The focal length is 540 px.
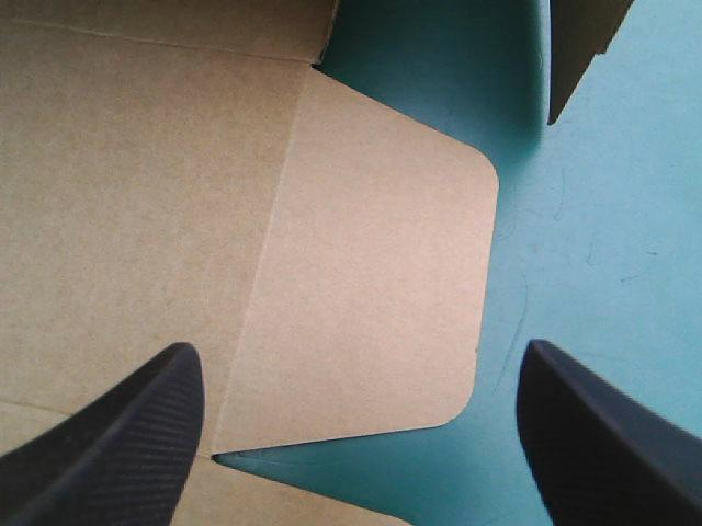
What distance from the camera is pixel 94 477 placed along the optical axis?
0.07 m

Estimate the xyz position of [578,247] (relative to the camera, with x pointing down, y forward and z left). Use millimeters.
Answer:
(4, 241, -101)

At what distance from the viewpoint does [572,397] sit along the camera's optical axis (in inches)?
3.73

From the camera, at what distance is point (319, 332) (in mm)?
230

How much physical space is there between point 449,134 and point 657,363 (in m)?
0.13

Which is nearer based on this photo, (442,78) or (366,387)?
(366,387)

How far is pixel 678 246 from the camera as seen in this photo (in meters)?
0.24

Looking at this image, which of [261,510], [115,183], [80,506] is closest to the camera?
[80,506]

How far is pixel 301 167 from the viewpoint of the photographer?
0.835ft

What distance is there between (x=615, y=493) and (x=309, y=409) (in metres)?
0.15

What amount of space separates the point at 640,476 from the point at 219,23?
10.61 inches

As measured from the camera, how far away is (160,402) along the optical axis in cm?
9.8

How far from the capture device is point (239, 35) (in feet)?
0.90

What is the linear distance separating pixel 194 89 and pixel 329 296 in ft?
0.41

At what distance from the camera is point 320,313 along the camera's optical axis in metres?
0.23

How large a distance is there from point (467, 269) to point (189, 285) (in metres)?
0.12

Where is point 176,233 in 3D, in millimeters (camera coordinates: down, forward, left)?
(-2, 245, 78)

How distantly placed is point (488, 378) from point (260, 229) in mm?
117

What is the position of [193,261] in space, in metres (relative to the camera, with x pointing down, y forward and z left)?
(0.011, 0.241, 0.069)

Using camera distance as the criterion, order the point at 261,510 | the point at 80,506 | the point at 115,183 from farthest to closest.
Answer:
the point at 115,183, the point at 261,510, the point at 80,506

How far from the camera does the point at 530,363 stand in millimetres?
112

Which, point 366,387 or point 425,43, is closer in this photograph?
point 366,387
